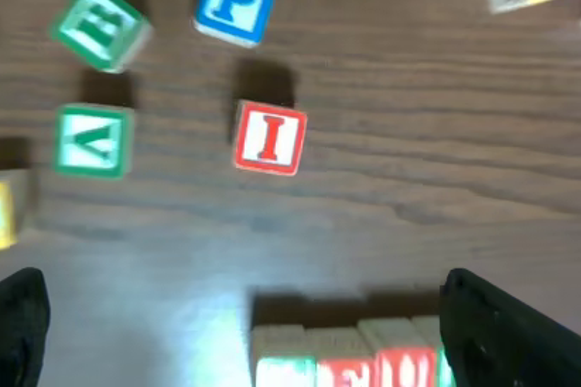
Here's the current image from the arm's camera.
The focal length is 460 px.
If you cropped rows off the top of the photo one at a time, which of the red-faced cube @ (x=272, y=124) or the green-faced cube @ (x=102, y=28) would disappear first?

the green-faced cube

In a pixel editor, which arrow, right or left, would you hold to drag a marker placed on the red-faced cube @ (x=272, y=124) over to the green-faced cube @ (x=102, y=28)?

left

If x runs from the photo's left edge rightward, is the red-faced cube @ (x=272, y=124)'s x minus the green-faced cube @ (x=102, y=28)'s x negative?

no

